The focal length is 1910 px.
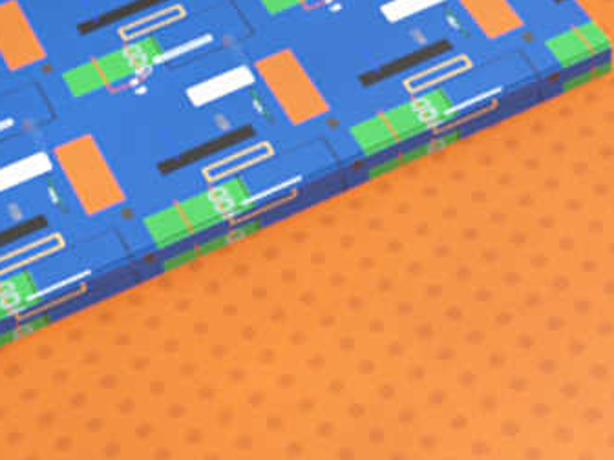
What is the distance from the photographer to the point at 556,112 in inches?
19.00

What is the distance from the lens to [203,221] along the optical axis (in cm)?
46.0

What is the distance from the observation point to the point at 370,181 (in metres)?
0.476

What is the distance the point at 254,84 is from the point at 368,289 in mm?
66

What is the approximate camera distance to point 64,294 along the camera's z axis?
0.455 meters

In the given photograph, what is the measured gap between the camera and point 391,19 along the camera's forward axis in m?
0.495

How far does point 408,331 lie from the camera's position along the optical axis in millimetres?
447

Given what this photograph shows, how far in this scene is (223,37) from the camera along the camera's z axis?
498 mm

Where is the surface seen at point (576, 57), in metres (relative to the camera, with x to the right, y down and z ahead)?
(0.068, -0.044, 0.480)

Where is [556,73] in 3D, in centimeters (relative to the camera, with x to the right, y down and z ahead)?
(6.3, -3.9, 47.9)

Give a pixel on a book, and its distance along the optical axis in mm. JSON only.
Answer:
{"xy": [201, 62], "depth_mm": 493}

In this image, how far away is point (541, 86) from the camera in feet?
1.575
